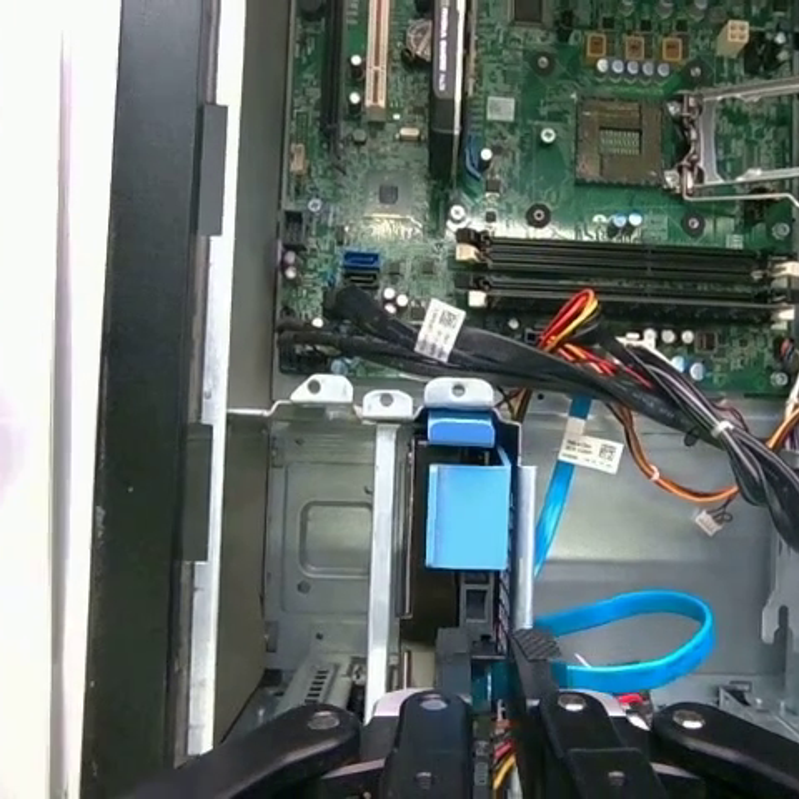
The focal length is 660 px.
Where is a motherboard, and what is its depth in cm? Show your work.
Pixel: (488, 150)
Edges: (283, 197), (773, 197)
Apparent size = 773 - 283 = 490 px
True size ≈ 22.5 cm
Depth = focal length × true size / apparent size = 660 × 22.5 / 490 = 30.3 cm
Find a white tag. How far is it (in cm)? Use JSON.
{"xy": [443, 320], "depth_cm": 23.1}
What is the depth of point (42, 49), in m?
0.32
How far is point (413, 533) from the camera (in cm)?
16.8
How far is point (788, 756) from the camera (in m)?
0.10
